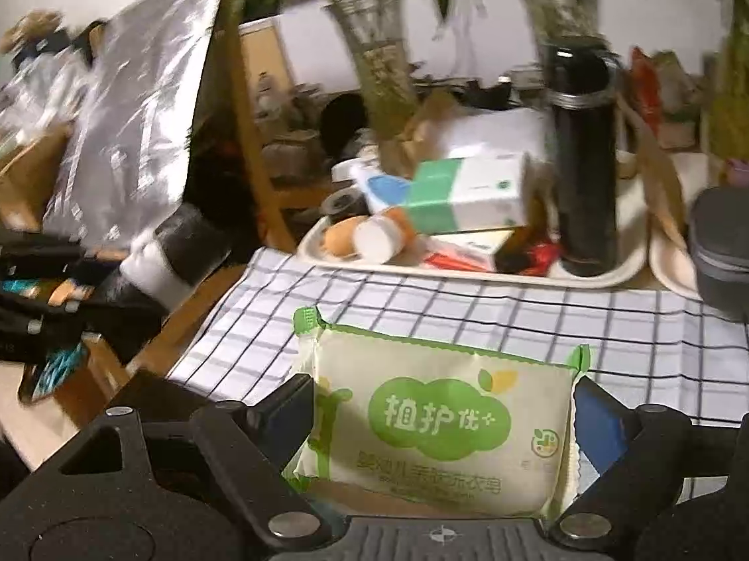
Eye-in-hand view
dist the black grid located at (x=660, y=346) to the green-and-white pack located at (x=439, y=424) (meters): 0.348
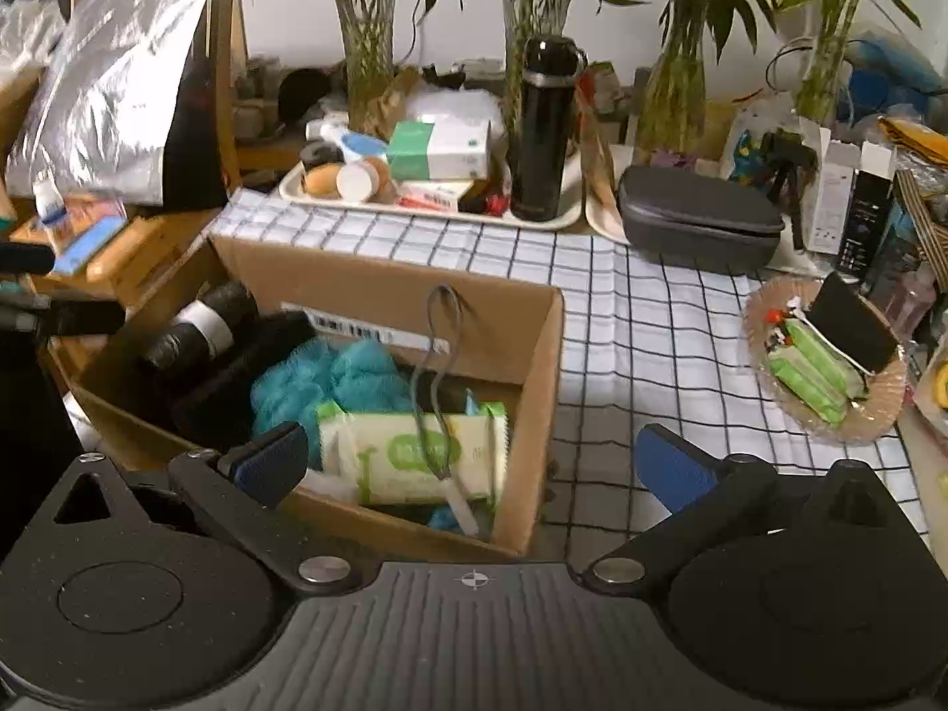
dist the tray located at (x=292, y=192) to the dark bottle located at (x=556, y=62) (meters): 0.410
